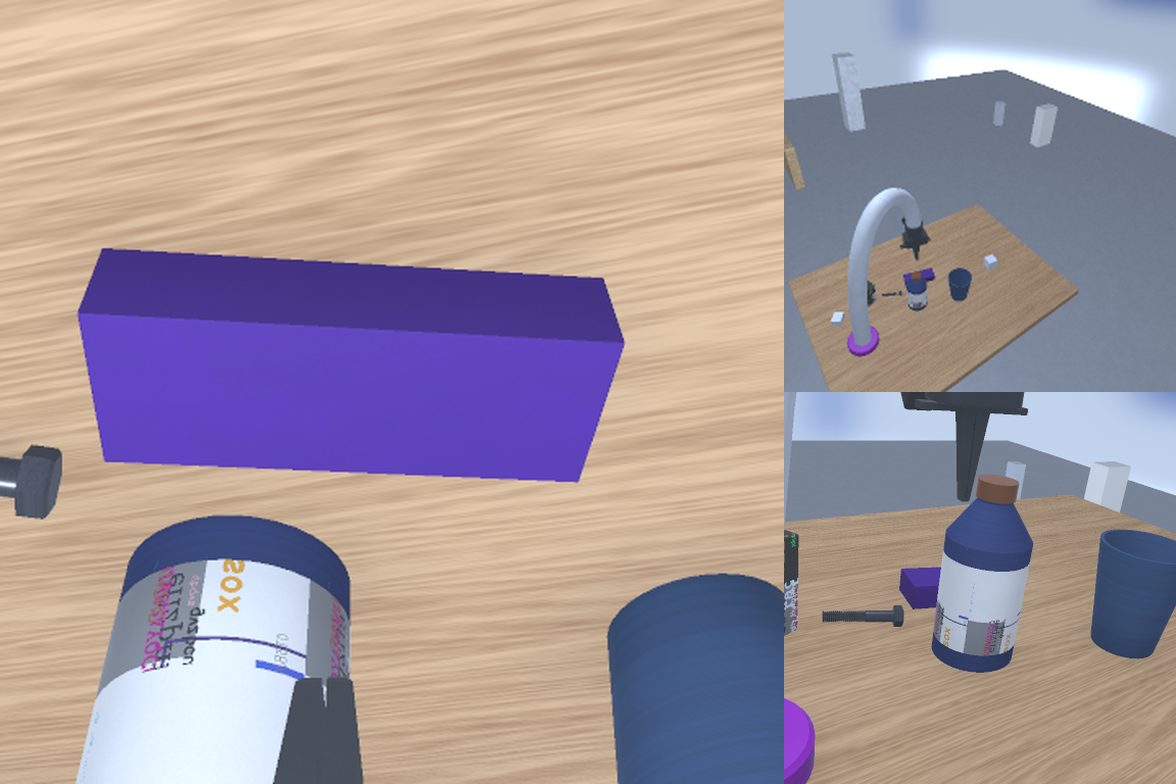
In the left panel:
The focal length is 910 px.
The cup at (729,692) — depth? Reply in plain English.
The distance from the camera to the cup at (729,692) is 23.6 centimetres.
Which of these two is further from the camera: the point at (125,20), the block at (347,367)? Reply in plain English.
Ranking the point at (125,20) and the block at (347,367) by depth, the farther comes out as the block at (347,367).
